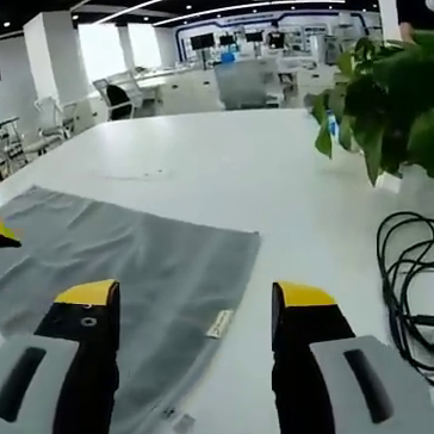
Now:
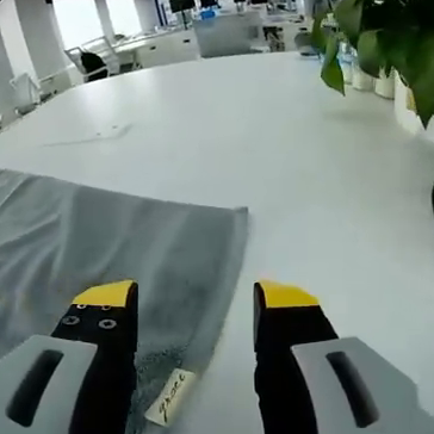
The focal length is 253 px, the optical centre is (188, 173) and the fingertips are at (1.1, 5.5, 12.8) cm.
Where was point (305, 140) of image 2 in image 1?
[299, 191]
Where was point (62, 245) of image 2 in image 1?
[140, 251]
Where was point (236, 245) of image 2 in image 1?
[250, 257]
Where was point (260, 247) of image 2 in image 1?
[265, 259]
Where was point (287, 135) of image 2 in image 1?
[288, 187]
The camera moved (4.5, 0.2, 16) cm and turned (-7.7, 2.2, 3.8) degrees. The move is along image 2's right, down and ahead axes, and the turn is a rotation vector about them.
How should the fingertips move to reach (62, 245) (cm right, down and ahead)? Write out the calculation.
Same point in image 1: (140, 251)
Lens distortion: too large to triangulate
Depth by eye ~ 23.1 cm
Right of the camera ~ -13.0 cm
Down from the camera ~ 7.5 cm
From the fingertips = (right, down, depth) - fingertips = (-13.0, 7.5, 23.1) - (1.1, 5.5, 12.8) = (-14.1, 2.0, 10.3) cm
Between the fingers? no
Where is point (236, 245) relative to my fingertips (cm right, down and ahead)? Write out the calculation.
Same point in image 1: (250, 257)
Lens distortion: too large to triangulate
Depth by eye ~ 19.3 cm
Right of the camera ~ 3.9 cm
Down from the camera ~ 5.7 cm
From the fingertips = (right, down, depth) - fingertips = (3.9, 5.7, 19.3) - (1.1, 5.5, 12.8) = (2.8, 0.2, 6.5) cm
Between the fingers? no
